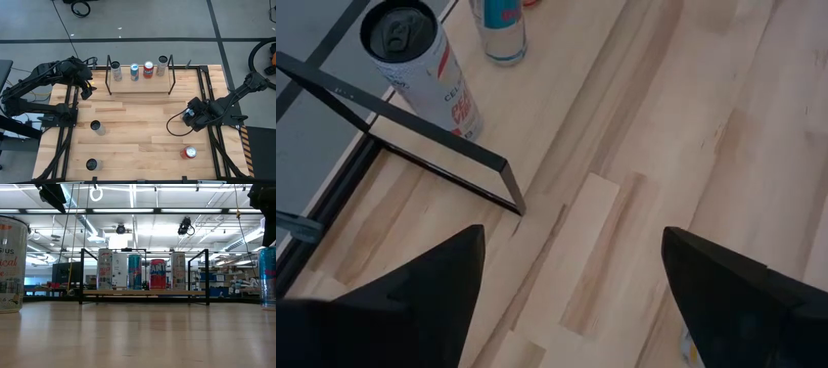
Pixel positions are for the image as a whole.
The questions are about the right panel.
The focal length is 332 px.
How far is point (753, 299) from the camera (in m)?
0.069
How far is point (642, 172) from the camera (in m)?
0.412
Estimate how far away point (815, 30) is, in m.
0.467
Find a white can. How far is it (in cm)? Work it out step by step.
Pixel: (422, 66)
Opposite edges: (394, 88), (455, 57)
Apparent size = √((455 − 394)² + (88 − 57)²) = 68 px
Physical size ≈ 5.2 cm
Depth = focal length × physical size / apparent size = 332 × 5.2 / 68 = 25.4 cm
